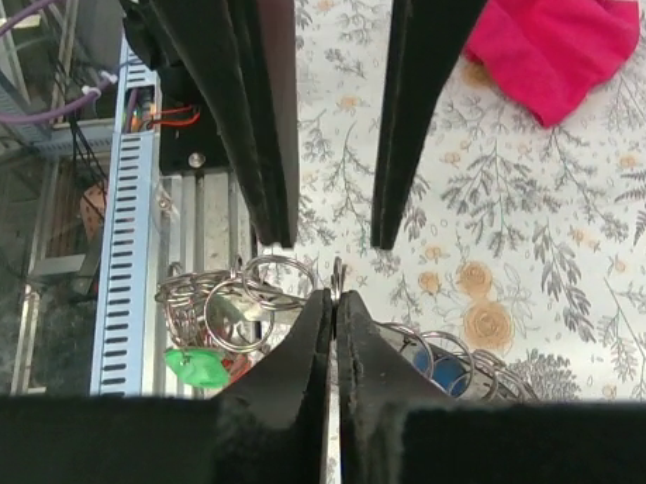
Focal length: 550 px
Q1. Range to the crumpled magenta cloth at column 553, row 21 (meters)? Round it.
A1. Looks like 0.52 m.

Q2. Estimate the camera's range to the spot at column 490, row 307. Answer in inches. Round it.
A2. That's 17 in.

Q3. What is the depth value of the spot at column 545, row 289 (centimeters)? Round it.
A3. Around 45 cm.

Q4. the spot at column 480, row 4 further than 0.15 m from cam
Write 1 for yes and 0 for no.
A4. 0

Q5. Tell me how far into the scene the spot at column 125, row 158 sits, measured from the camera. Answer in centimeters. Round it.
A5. Around 52 cm.

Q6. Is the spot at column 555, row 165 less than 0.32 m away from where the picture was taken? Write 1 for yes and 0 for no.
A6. 0

